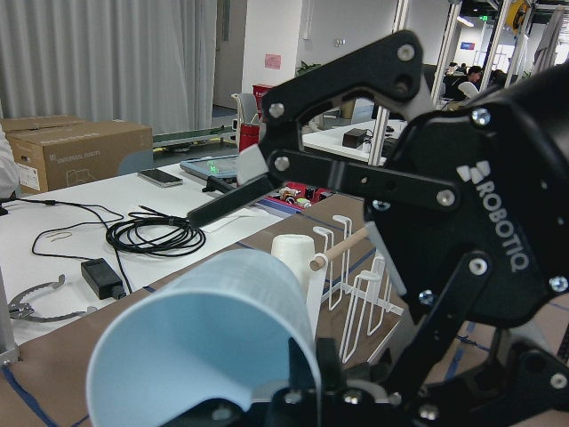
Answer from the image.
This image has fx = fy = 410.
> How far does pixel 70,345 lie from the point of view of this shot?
0.553 m
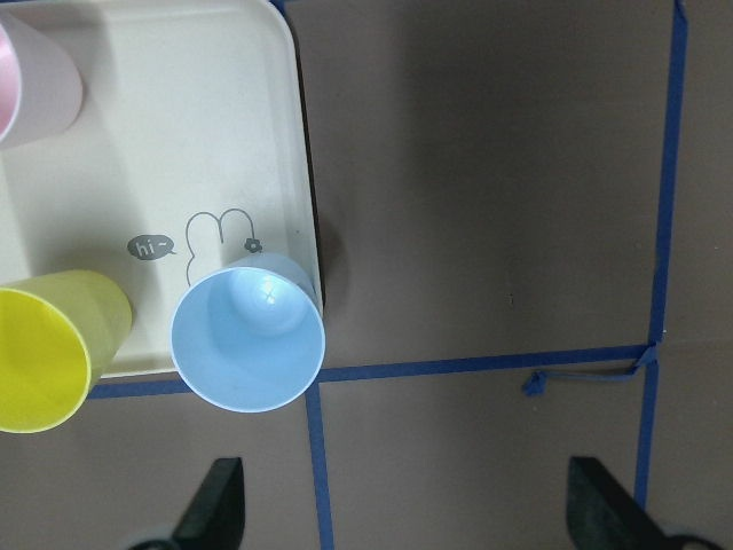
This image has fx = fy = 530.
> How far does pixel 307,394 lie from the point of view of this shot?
0.366 m
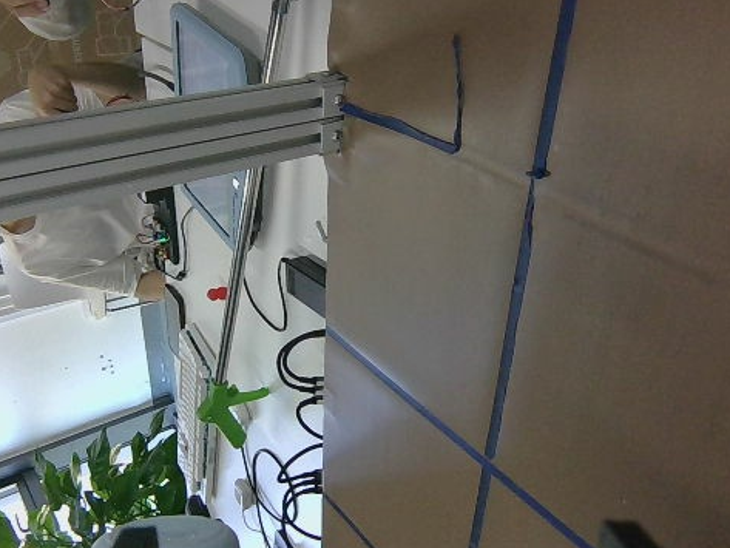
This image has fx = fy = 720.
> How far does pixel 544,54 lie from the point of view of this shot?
0.443 m
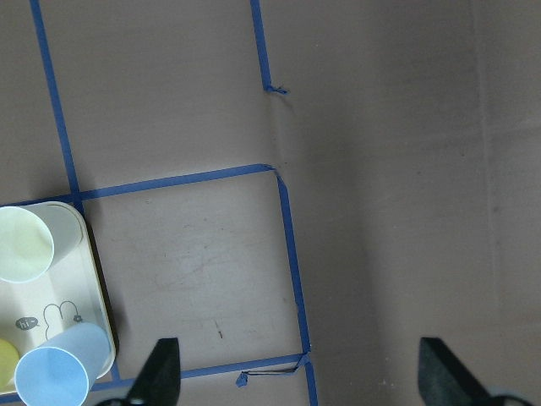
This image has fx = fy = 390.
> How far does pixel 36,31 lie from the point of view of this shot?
0.433 m
